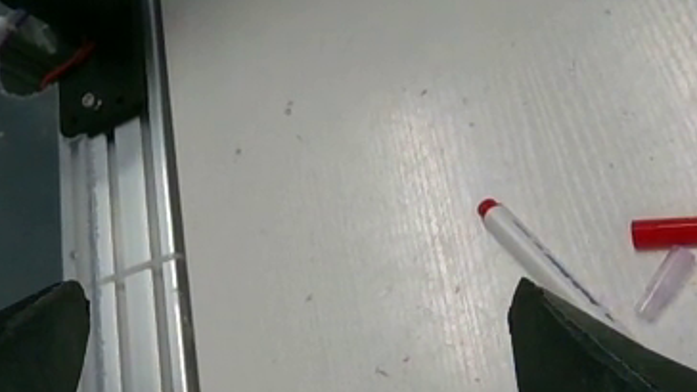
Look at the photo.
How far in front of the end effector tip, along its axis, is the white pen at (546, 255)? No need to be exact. 5 inches
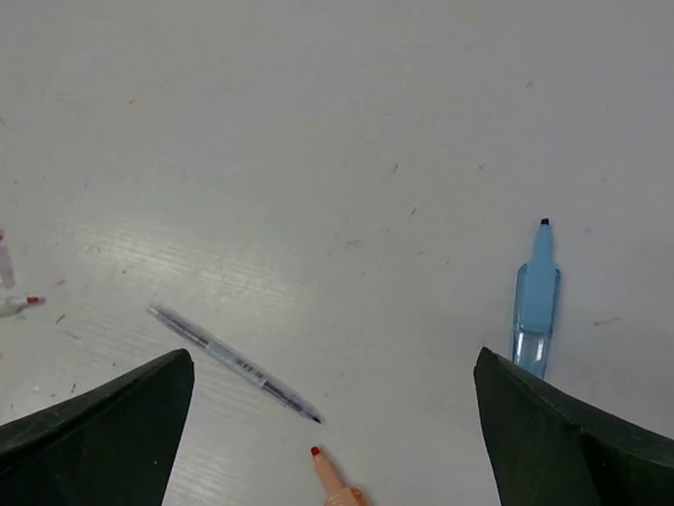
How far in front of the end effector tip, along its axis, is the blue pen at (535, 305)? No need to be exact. 5 inches
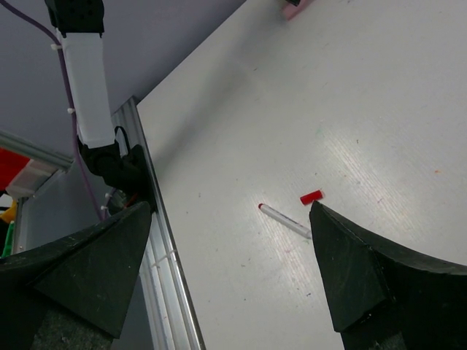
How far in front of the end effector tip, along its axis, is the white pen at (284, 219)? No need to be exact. 6 inches
